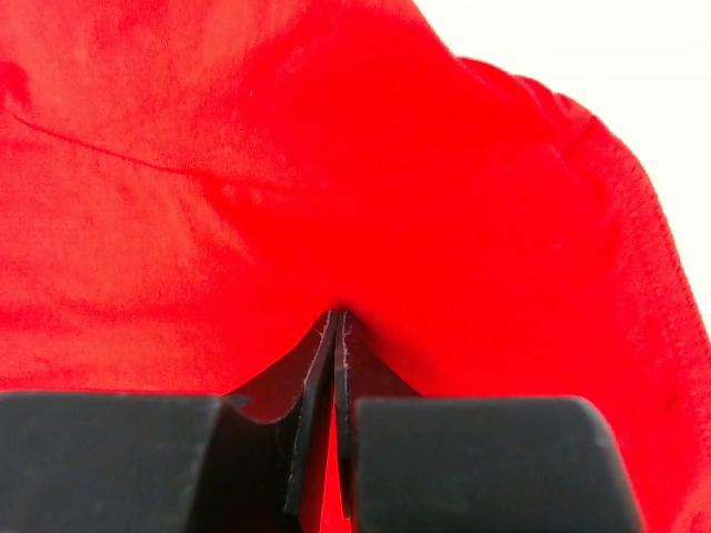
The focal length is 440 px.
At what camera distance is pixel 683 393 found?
0.405ft

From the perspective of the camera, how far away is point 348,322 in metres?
0.131

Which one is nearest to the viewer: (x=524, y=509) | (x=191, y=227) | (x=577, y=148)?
(x=524, y=509)

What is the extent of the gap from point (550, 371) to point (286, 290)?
0.087 meters

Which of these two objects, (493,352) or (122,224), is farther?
(122,224)

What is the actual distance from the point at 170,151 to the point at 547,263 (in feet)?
0.398

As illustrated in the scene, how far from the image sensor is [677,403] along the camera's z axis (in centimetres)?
12.4

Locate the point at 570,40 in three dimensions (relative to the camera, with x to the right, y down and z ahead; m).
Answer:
(0.056, -0.061, 0.112)

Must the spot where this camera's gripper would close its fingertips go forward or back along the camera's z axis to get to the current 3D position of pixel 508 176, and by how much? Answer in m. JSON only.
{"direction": "back", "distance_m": 0.029}

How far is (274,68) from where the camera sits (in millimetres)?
126

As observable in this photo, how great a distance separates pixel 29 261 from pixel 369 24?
0.152 metres

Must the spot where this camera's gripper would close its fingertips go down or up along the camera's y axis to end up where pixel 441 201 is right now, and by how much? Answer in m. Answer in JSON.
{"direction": "up", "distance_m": 0.037}

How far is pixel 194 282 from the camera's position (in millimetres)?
152

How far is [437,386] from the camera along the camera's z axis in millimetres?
141

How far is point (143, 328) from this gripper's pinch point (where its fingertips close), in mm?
74

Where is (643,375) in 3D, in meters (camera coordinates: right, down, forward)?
(0.084, 0.030, 0.125)

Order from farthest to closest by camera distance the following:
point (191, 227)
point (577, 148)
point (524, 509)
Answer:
point (191, 227) → point (577, 148) → point (524, 509)

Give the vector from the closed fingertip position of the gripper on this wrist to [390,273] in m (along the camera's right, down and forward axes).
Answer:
(0.017, -0.016, -0.017)

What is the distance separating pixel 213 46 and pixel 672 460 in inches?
7.27

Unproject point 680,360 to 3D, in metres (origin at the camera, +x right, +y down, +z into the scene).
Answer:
(0.092, 0.025, 0.122)

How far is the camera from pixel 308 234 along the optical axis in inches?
5.29

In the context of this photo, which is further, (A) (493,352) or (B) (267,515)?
(A) (493,352)

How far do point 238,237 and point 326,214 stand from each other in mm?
32

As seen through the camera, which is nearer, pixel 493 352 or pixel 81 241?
pixel 493 352

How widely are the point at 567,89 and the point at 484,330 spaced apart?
71mm

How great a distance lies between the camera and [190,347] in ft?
0.520

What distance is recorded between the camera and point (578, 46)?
112 millimetres
